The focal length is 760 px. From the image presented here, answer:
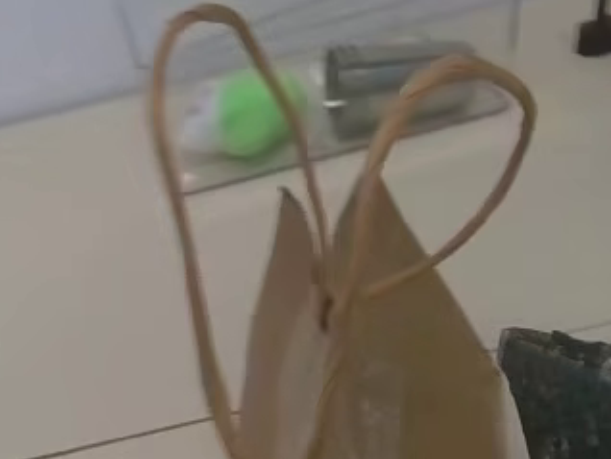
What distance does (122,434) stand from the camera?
0.34m

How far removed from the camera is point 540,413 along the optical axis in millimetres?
96

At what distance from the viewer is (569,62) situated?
1.928 ft

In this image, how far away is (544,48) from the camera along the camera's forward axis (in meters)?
0.61

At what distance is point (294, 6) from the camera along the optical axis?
2.140ft

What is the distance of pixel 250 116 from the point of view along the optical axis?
0.51 m

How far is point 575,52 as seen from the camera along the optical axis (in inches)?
23.50

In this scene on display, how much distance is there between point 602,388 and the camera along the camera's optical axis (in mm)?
84

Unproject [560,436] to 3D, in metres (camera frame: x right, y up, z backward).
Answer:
(0.029, -0.024, -0.091)

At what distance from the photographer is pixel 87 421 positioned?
344 mm
